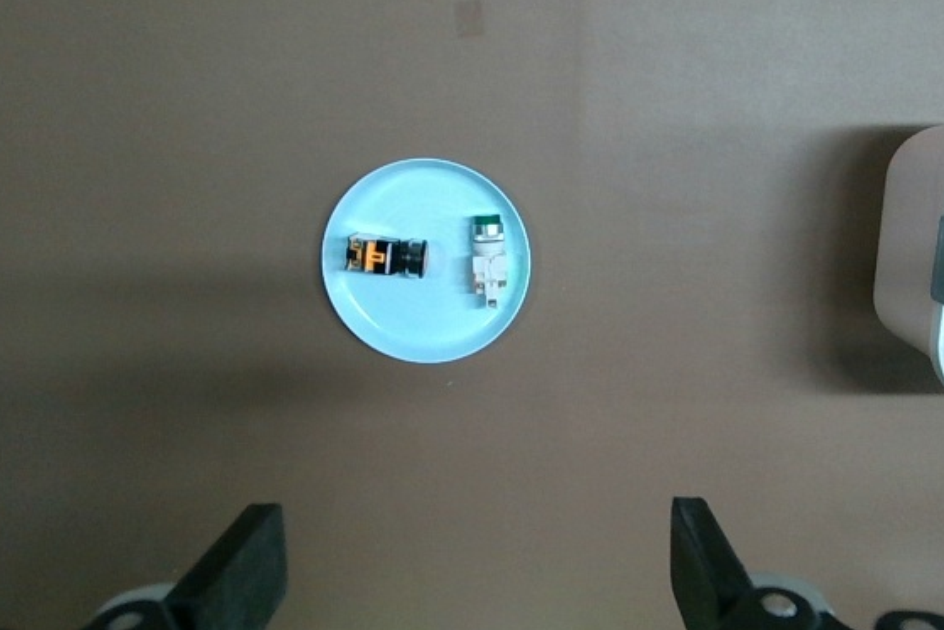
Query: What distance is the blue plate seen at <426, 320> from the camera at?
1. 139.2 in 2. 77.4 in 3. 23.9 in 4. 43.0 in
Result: 3
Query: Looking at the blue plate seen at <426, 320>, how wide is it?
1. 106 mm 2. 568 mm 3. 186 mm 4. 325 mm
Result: 3
